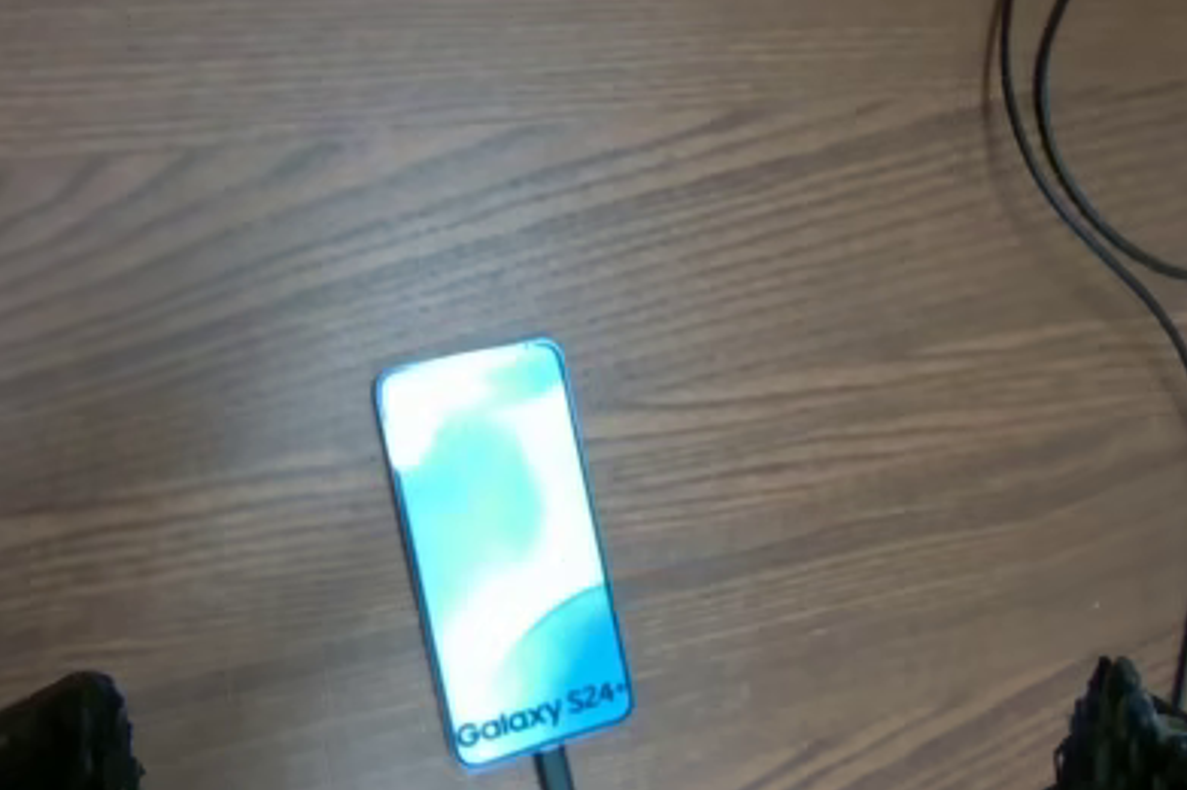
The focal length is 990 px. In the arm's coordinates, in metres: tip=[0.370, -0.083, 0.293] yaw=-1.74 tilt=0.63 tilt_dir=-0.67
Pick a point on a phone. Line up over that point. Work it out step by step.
Phone: pixel (475, 408)
Where the gripper would land: (350, 531)
Gap right in the image ~ 0.046 m
Gap up in the image ~ 0.048 m
Image right, in the arm's axes = (cos(yaw), sin(yaw)) = (cos(-1.74), sin(-1.74)) = (-0.168, -0.986)
Image up, in the arm's axes = (-sin(yaw), cos(yaw)) = (0.986, -0.168)
Move = gap right * image right + gap up * image up = 0.046 * (-0.168, -0.986) + 0.048 * (0.986, -0.168) = (0.040, -0.053) m
New position = tip + move = (0.370, -0.083) + (0.040, -0.053) = (0.410, -0.136) m
Distance to move = sqrt(0.040**2 + (-0.053)**2) = 0.066 m
Lined up before moving (within 0.02 m)? 0.066 >= 0.02, so no
